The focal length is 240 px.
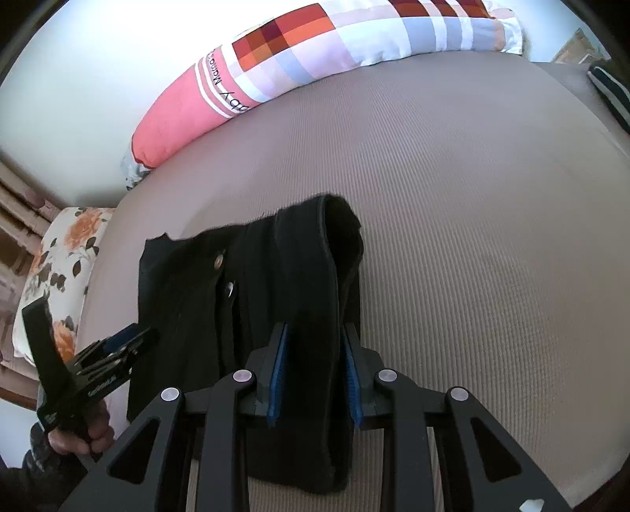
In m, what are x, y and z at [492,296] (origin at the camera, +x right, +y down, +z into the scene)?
(0.116, 0.019, 0.125)

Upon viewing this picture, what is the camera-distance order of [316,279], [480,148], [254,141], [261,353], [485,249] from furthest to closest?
1. [254,141]
2. [480,148]
3. [485,249]
4. [316,279]
5. [261,353]

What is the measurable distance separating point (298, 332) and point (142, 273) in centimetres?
22.3

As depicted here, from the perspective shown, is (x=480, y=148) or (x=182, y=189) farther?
(x=182, y=189)

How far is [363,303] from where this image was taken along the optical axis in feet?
0.530

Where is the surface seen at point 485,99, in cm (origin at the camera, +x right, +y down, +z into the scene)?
(21.0, -20.5, 18.6)

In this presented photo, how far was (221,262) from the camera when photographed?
0.568 ft

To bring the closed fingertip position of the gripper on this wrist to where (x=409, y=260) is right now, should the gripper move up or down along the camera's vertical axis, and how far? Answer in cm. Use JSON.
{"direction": "up", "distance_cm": 4.1}

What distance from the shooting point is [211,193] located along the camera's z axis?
306 millimetres

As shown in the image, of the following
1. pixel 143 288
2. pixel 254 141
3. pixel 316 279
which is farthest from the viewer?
pixel 254 141

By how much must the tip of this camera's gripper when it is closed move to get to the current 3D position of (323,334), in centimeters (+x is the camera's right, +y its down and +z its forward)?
(0.3, -0.6, -2.0)

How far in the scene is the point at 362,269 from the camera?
6.76 inches

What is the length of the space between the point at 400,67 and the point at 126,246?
0.612 metres

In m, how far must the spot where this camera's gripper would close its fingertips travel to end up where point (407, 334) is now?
0.059

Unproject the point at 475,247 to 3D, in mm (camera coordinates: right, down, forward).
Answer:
(113, -14, 142)

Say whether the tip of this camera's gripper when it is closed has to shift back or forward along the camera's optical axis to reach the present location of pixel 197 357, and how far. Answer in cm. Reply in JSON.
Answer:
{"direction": "forward", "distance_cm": 3.5}

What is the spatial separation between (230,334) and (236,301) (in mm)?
23

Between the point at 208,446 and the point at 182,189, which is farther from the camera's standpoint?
the point at 182,189

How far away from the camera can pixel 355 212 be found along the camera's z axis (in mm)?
194

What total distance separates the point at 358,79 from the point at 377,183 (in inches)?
9.70

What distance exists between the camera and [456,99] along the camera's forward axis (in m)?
0.203

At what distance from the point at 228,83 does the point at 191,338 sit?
0.411 meters

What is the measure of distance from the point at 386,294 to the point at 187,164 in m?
0.452

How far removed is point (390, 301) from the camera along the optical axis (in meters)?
0.154

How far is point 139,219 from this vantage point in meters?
0.419

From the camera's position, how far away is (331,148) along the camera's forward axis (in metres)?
0.241

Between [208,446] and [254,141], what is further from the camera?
[254,141]
